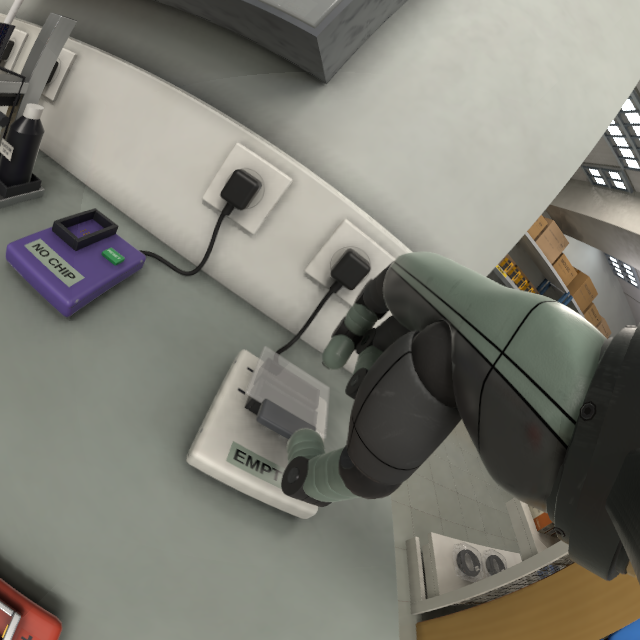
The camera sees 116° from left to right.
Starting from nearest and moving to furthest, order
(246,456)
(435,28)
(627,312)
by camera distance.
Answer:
(246,456) → (435,28) → (627,312)

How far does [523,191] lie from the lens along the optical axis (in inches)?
14.79

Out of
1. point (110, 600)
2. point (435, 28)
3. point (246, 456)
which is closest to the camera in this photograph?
point (110, 600)

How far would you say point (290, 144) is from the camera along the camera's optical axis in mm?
380

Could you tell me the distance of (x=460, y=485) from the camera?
2.10 m

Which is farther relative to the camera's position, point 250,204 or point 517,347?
point 250,204

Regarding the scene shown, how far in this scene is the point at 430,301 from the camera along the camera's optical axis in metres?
0.10

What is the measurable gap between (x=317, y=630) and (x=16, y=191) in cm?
51.4

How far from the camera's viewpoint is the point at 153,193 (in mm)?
360

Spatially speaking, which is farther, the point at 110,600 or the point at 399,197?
the point at 399,197

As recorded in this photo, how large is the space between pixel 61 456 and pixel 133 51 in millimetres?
549

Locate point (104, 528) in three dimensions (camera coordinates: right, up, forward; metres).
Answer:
(-0.129, -0.125, 0.129)

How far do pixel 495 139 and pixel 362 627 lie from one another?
57.3cm

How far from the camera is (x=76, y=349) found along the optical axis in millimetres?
202

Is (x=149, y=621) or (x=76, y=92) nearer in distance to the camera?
(x=149, y=621)

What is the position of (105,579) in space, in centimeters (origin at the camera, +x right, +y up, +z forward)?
(-12.1, -14.6, 10.5)

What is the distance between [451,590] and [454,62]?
1.85 metres

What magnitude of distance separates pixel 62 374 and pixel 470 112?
538 mm

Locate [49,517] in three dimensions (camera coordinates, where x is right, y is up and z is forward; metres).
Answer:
(-0.155, -0.114, 0.108)

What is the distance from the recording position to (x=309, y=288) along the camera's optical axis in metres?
0.41

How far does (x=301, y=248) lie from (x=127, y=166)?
274 mm

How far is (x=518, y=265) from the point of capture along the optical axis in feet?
10.25

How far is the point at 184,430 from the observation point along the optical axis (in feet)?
0.74
